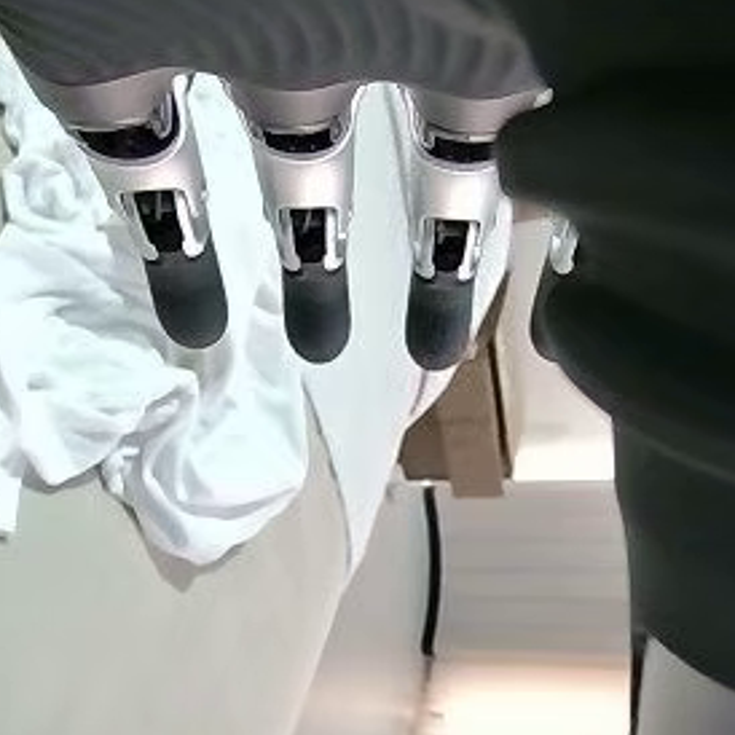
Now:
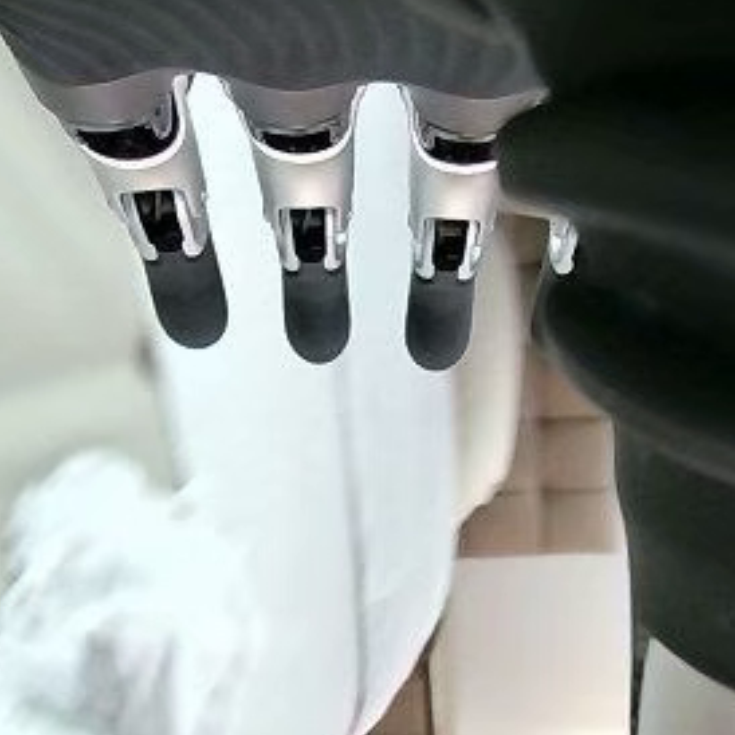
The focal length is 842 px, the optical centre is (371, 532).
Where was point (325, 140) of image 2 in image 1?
on the gripper
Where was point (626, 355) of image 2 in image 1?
on the gripper
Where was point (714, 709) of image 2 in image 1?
on the gripper
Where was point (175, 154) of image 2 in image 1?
on the gripper
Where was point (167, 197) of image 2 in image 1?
on the gripper
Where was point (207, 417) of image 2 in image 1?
out of view
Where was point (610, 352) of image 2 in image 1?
on the gripper
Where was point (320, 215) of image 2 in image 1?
on the gripper
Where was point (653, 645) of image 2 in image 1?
on the gripper
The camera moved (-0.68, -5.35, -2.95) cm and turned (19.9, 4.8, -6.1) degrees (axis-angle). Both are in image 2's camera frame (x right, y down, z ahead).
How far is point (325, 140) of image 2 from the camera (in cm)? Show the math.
Match in image 1: it moves with the camera, so can't triangulate
Depth by eye ≈ 13.7 cm
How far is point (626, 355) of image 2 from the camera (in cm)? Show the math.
Match in image 1: it moves with the camera, so can't triangulate
Depth by eye ≈ 6.3 cm
